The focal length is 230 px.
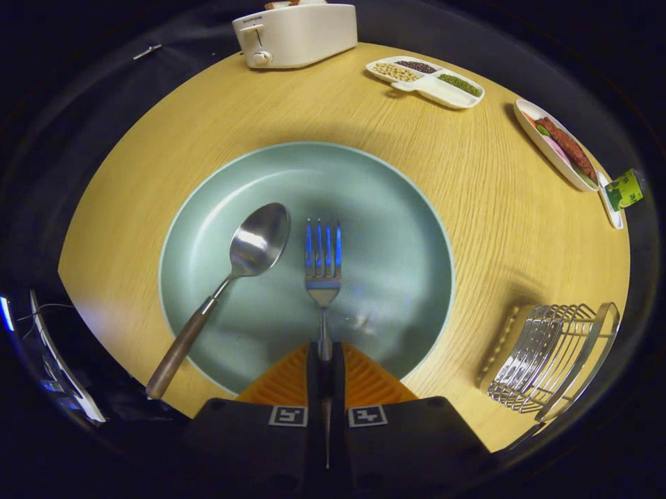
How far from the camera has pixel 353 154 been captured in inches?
5.73

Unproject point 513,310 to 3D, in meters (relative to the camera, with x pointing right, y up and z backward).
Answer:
(0.154, -0.056, -0.141)

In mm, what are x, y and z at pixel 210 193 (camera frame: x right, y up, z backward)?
(-91, 50, -149)

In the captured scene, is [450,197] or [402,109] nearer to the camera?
[450,197]

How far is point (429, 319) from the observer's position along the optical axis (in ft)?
0.426

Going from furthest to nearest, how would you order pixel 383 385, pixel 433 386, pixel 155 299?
pixel 155 299
pixel 433 386
pixel 383 385

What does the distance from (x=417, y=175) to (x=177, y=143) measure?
0.275 m

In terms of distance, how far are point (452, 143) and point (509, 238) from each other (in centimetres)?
12.3

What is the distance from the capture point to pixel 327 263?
0.149m

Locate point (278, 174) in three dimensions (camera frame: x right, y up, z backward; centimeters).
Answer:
(-4.1, 6.7, -16.3)

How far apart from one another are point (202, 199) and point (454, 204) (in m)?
0.200

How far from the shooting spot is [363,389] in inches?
3.18

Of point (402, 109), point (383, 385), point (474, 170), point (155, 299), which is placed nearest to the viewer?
point (383, 385)

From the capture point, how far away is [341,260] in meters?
0.153

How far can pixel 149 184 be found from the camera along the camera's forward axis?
186mm

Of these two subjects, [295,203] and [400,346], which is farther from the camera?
[295,203]

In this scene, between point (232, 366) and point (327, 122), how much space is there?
0.263 m

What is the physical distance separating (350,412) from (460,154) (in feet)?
0.810

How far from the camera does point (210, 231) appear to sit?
157 millimetres

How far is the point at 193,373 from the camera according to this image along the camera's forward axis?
13.7 cm

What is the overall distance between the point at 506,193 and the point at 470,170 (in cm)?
4.7

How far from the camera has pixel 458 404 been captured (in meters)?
0.120
